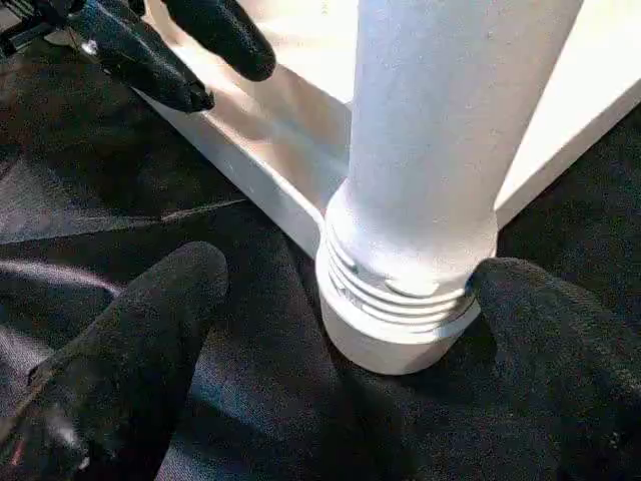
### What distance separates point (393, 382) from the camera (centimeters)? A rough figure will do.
14 cm

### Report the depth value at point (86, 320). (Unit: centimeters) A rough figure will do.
16 cm

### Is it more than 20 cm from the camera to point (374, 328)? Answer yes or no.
No

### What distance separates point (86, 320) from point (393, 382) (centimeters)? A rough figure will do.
13 cm

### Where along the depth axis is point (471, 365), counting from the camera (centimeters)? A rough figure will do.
14 cm

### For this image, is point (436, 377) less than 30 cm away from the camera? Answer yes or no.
Yes

